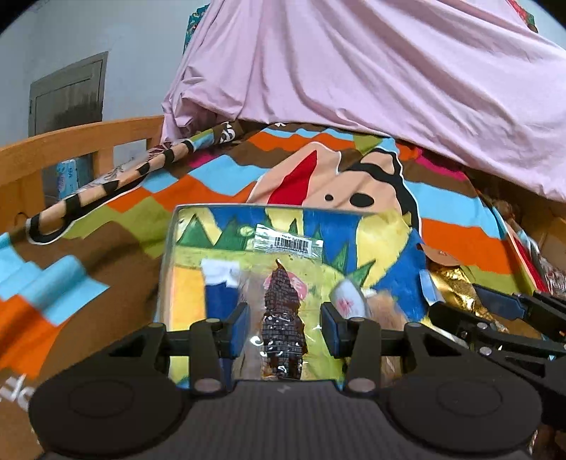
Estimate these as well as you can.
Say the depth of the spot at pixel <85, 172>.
110.0 centimetres
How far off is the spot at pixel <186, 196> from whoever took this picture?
35.0 centimetres
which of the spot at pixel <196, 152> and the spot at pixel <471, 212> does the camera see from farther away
the spot at pixel <196, 152>
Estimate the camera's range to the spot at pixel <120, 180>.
33.5 centimetres
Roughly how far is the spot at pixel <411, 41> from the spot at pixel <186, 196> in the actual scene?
63.2 centimetres
